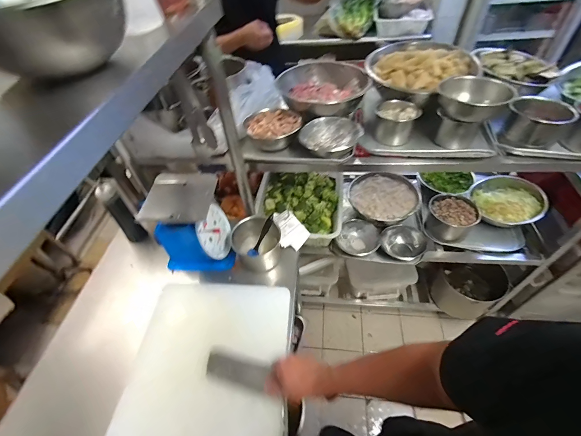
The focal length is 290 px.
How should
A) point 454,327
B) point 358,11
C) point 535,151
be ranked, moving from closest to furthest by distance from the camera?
point 535,151 < point 454,327 < point 358,11

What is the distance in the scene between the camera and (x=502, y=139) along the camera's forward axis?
0.75m

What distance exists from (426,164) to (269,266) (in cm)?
51.2

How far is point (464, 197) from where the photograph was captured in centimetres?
112.6

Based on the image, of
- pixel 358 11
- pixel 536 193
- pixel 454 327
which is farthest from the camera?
pixel 358 11

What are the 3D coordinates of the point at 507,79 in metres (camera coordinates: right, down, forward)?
(0.613, -0.390, 0.808)

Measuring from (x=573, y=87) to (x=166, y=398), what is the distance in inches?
54.13

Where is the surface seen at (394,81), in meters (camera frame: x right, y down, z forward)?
(0.307, -0.401, 0.842)

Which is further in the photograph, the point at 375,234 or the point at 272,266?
the point at 375,234

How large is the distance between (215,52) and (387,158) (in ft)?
1.62

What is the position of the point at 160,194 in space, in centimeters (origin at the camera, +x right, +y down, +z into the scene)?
(-32.9, -6.0, 72.6)

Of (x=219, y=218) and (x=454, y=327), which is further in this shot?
(x=454, y=327)

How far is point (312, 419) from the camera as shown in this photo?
121.8cm

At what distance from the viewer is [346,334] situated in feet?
4.73

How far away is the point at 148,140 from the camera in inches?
31.11

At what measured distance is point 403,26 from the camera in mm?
1760

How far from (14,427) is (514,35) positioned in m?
2.87

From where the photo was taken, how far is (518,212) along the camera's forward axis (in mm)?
1039

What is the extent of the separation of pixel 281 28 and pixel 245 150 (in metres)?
1.56

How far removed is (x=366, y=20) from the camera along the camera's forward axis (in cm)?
178.2

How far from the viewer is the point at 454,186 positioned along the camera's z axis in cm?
125.2

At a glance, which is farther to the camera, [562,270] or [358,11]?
[358,11]

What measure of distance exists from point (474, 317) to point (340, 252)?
0.77 m
